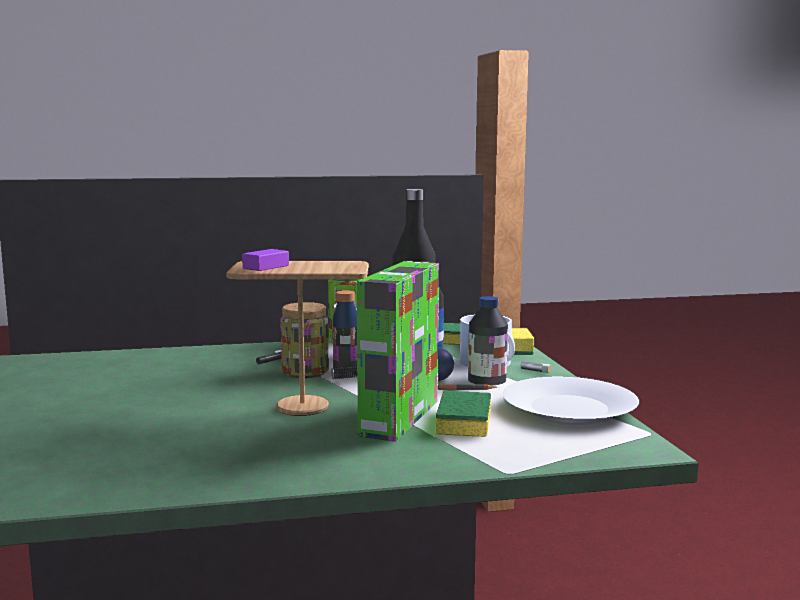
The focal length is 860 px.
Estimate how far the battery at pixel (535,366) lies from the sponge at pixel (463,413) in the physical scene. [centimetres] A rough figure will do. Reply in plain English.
Roughly 33 cm in a straight line.
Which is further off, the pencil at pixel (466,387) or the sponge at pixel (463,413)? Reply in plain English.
The pencil sits farther back.
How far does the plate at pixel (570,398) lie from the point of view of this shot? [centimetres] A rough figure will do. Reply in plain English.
Depth: 131 cm.
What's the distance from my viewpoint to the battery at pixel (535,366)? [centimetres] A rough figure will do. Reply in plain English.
Its depth is about 146 cm.
